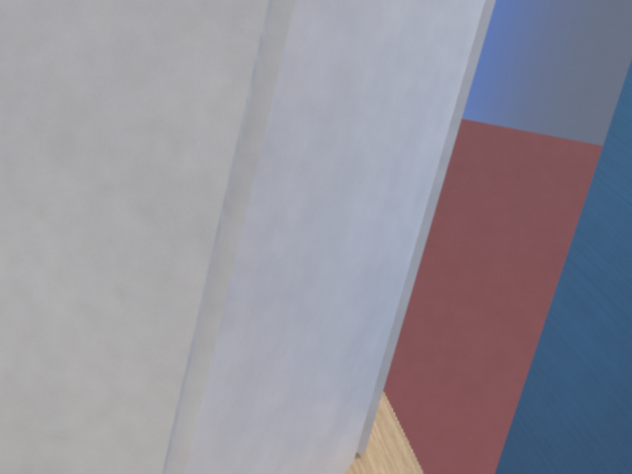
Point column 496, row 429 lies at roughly 103.9 inches from the camera.
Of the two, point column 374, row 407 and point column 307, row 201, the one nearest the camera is point column 307, row 201.
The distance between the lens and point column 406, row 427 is 100.1 inches.
